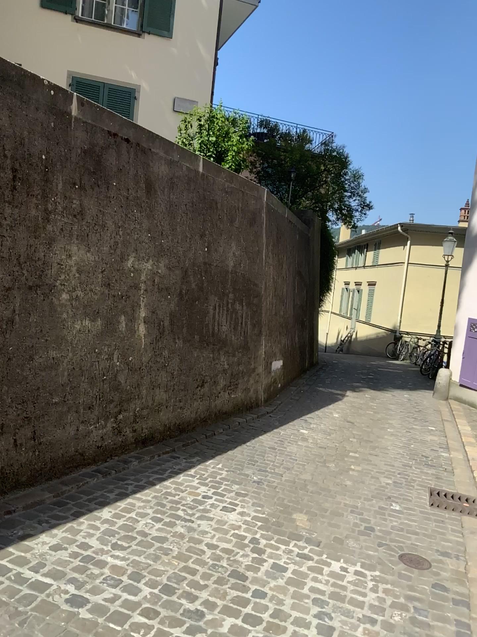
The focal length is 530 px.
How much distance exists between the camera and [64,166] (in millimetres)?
3494

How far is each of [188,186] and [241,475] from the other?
264 cm

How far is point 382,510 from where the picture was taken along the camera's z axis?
3732 millimetres

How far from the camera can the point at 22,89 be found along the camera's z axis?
10.3 feet

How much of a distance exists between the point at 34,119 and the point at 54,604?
2.65 metres

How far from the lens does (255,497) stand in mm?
3676

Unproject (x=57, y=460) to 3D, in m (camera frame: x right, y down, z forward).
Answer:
(-1.21, 0.95, 3.51)

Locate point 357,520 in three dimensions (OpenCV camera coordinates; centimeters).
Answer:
(79, 135, 353)

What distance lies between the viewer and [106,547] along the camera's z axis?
8.91 ft

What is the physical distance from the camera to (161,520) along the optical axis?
3.12 m

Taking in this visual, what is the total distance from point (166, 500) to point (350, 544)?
3.86 feet

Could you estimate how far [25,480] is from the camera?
3.29 meters

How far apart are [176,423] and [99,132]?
2550 mm

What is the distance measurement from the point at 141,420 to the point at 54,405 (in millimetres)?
1027

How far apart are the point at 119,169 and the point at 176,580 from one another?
286cm

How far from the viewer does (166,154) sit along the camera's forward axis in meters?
4.69

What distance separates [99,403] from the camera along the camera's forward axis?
3900 mm

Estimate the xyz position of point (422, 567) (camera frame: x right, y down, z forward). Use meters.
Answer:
(1.04, 1.42, 3.01)
